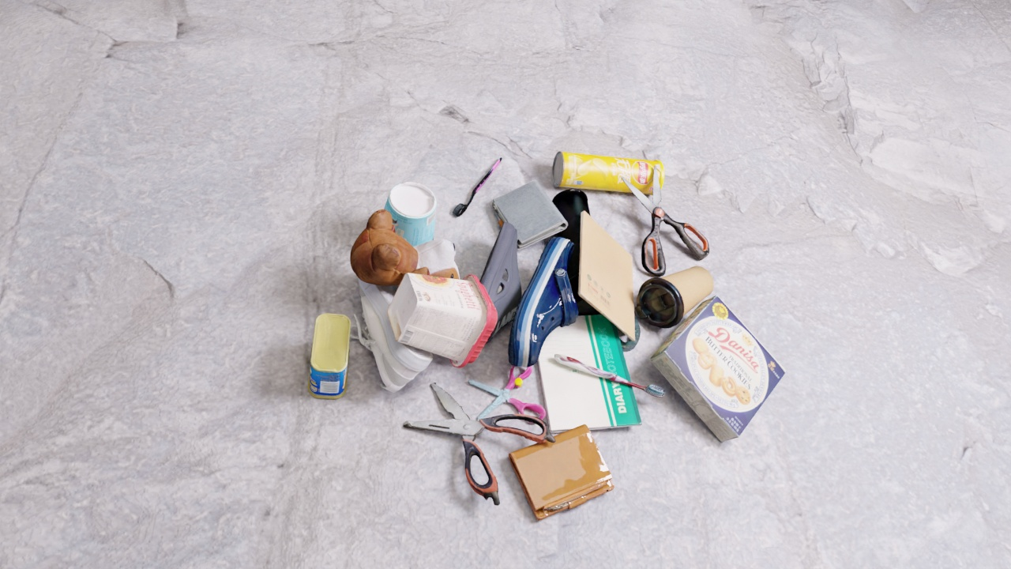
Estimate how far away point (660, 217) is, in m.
1.370
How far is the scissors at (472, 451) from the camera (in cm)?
106.8
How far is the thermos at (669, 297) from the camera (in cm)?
128.7
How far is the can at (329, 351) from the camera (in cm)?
106.3
